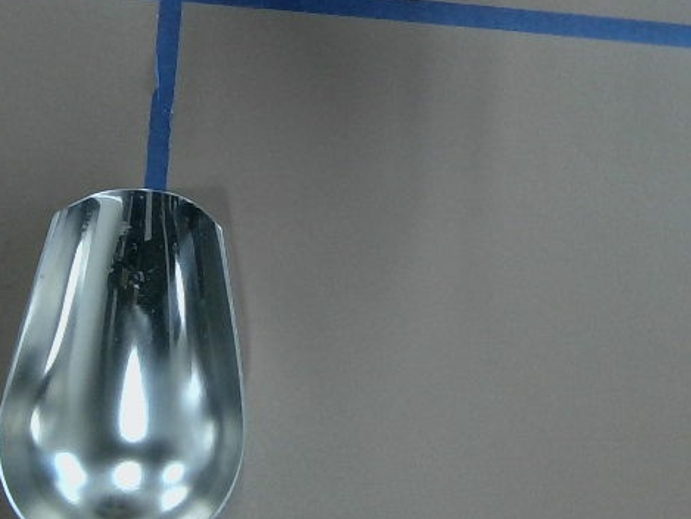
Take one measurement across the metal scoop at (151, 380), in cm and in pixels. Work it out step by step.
Physical span ≈ 9.5 cm
Opposite edges: (8, 380), (240, 380)
Span in pixels = 240 − 8 = 232 px
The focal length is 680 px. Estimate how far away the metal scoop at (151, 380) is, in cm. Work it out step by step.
Depth = focal length × physical span ÷ span in pixels = 680 × 9.5 ÷ 232 = 27.8 cm
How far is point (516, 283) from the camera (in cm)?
30.8
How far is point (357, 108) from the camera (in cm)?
30.3
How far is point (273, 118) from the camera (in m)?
0.303
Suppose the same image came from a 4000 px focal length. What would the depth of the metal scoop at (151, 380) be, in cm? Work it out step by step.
Depth = focal length × physical span ÷ span in pixels = 4000 × 9.5 ÷ 232 = 163.8 cm
